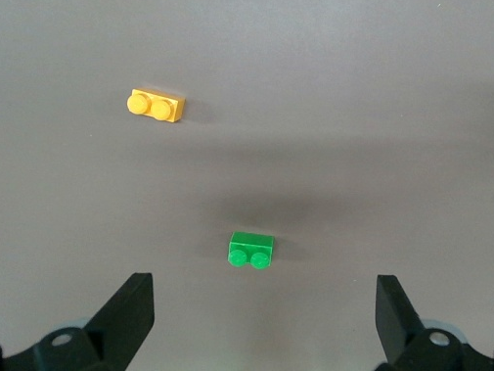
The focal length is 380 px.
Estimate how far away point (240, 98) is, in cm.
54.8
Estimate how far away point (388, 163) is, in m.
0.569
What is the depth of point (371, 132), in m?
0.559
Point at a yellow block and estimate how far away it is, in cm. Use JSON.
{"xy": [160, 106], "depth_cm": 50.5}
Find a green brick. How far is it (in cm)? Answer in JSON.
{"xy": [249, 248], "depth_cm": 55.2}
